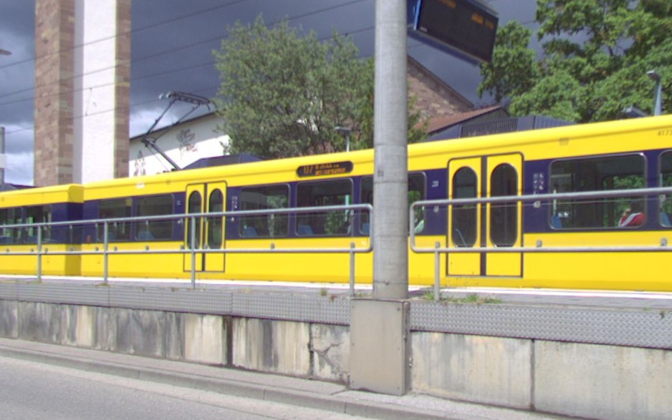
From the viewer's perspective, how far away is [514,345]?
5.84 meters

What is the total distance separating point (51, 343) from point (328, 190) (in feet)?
27.8

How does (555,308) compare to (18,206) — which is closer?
(555,308)

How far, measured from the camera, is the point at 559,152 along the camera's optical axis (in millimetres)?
11421

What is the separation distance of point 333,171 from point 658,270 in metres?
6.49

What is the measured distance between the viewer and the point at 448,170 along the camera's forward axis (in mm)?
12771

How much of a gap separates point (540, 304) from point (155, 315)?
4.94 meters

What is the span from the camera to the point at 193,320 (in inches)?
329

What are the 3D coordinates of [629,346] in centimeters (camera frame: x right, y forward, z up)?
(220, 526, -100)

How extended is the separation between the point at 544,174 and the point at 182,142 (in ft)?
207

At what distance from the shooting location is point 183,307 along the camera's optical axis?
27.9 feet

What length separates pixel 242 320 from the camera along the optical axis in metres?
7.86

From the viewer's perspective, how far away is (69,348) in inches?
388

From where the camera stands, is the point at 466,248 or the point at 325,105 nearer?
the point at 466,248

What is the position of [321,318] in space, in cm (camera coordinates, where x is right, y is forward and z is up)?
(-14, 714, -105)

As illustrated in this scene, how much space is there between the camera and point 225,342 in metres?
8.05

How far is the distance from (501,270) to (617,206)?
6.45 metres

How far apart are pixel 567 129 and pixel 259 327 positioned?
6.35 metres

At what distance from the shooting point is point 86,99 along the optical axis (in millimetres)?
42598

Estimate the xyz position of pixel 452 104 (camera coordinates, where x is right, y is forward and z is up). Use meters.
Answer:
(9.69, 59.70, 8.51)

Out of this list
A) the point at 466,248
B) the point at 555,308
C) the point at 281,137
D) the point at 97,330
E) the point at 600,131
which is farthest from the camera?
the point at 281,137

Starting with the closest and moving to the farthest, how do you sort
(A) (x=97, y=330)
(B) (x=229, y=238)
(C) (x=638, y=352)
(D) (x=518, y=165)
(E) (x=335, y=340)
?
(C) (x=638, y=352) → (E) (x=335, y=340) → (A) (x=97, y=330) → (D) (x=518, y=165) → (B) (x=229, y=238)

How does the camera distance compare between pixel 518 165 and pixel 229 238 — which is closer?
pixel 518 165
